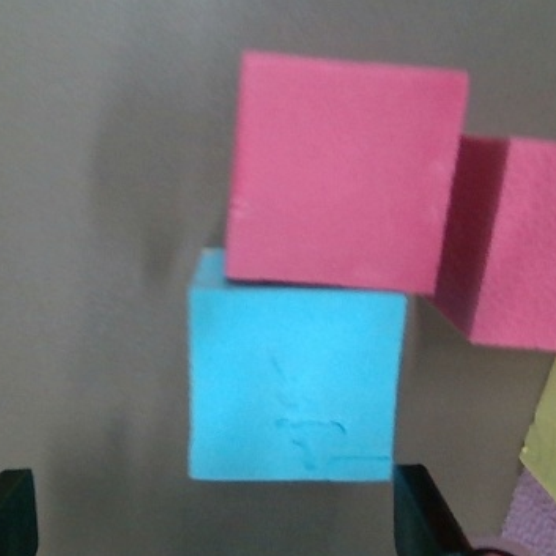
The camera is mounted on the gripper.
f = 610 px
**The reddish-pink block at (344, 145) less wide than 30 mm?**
No

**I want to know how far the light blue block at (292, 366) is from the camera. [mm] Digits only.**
160

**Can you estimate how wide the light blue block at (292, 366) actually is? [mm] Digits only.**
55

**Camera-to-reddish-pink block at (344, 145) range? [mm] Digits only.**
153

